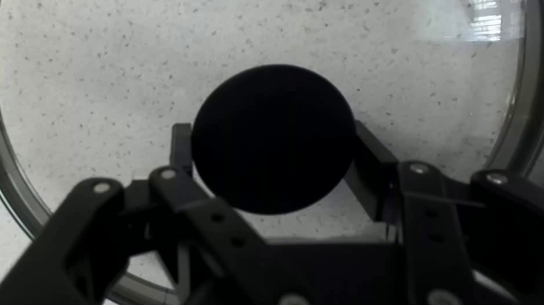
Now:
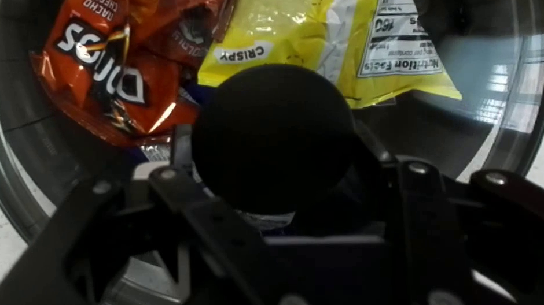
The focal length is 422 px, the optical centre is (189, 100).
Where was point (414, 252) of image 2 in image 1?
on the gripper
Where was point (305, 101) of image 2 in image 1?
moved
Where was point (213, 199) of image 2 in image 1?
on the gripper
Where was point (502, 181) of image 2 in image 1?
on the gripper
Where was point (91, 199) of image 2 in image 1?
on the gripper
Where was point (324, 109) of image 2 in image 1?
moved
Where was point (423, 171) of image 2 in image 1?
on the gripper
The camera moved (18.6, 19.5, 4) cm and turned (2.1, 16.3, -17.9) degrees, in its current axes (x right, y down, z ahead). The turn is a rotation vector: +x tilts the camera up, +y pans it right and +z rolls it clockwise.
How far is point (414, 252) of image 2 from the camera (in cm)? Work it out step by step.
Same point in image 1: it moves with the camera, so can't triangulate
Estimated depth ≈ 8.0 cm
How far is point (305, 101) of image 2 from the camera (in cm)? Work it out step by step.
Same point in image 1: it moved, so can't triangulate
Estimated depth ≈ 14.7 cm
